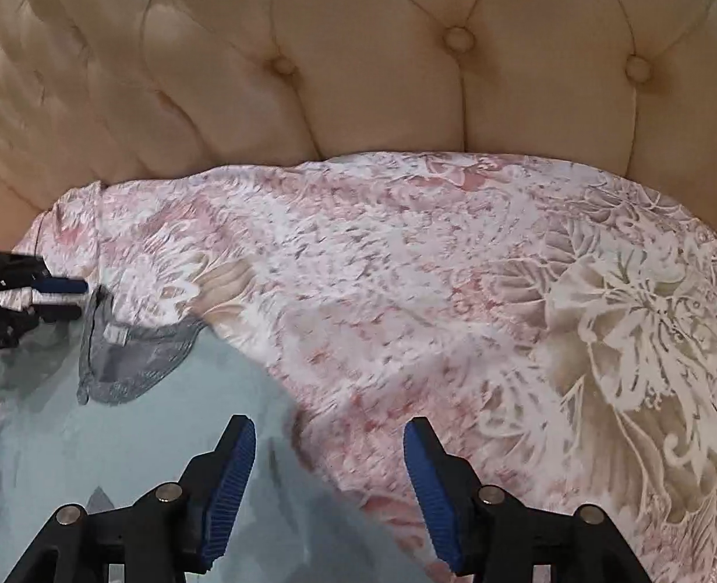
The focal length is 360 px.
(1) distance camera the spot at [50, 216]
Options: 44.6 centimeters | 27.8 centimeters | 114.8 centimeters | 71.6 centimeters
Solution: 44.6 centimeters
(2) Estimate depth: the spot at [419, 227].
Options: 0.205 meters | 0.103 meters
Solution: 0.205 meters
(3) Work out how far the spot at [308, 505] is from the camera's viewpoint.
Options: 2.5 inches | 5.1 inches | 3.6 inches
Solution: 5.1 inches
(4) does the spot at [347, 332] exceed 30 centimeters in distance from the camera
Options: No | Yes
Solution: No
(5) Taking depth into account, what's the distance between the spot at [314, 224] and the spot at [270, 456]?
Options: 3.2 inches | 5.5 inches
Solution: 5.5 inches
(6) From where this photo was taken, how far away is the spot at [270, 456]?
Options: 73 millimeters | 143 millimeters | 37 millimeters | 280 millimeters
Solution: 143 millimeters
